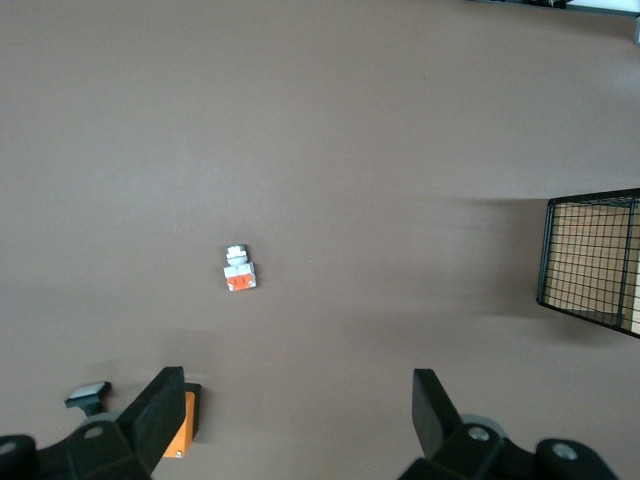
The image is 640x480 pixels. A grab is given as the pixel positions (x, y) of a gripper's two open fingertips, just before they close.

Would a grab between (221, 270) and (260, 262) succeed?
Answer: Yes

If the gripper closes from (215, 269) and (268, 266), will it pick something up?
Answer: Yes

